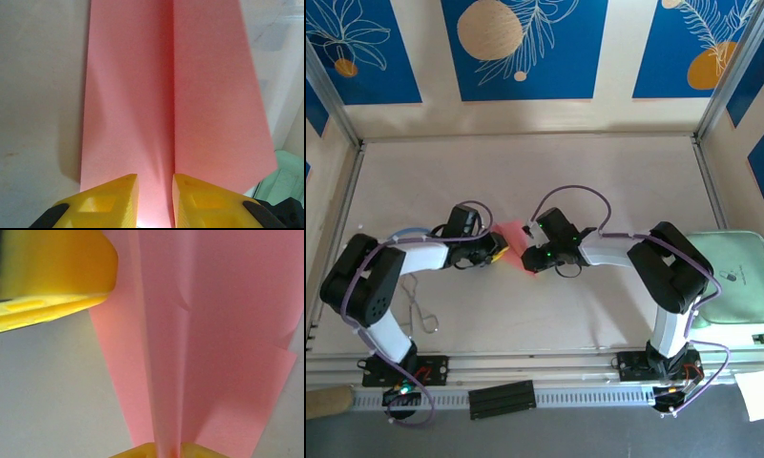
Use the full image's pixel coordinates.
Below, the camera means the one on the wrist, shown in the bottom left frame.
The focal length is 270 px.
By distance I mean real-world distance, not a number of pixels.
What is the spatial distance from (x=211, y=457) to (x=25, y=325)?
9.1 centimetres

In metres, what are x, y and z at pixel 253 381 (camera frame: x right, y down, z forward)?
(0.034, 0.013, 0.088)

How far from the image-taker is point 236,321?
91 millimetres

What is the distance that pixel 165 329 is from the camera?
105 mm

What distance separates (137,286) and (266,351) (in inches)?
2.29

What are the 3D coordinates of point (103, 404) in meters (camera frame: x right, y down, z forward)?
(-0.022, 0.028, 0.123)

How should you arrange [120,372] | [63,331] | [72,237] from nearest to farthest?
1. [72,237]
2. [120,372]
3. [63,331]

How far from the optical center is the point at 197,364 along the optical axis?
0.319ft

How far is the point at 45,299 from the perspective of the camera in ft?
0.235

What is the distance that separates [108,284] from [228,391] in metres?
0.054

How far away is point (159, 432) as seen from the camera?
10.4cm

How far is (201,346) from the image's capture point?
97 millimetres

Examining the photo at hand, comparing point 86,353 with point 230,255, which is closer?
point 230,255

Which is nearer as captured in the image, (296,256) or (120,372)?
(296,256)

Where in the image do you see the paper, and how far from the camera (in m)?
[236, 298], 0.092 m

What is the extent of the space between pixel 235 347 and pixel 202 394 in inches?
0.82

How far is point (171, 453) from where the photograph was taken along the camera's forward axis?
99 millimetres

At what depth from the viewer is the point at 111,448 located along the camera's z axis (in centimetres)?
11.9
